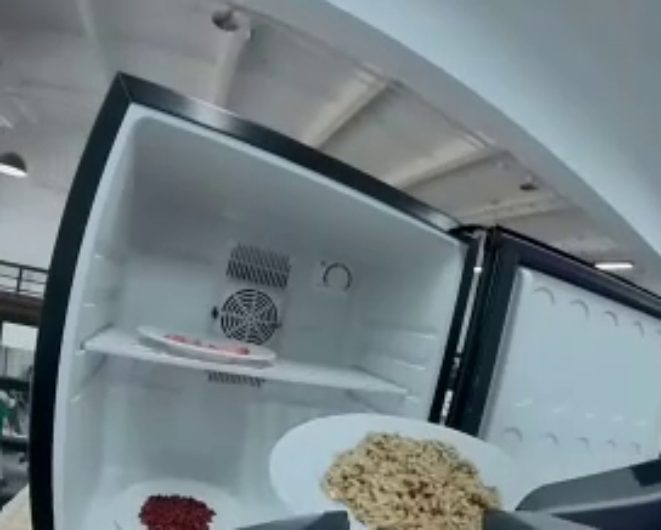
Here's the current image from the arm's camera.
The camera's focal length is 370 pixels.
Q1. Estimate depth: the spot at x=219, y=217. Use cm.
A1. About 51.4 cm.

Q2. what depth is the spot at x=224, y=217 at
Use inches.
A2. About 20.2 in.

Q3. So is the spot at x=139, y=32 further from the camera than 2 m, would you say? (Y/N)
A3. Y

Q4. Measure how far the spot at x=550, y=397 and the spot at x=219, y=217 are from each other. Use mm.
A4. Around 497 mm, point to point.

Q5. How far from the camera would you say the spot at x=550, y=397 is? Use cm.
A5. Roughly 37.8 cm.

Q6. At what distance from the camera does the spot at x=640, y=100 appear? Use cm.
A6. It's roughly 214.1 cm from the lens.

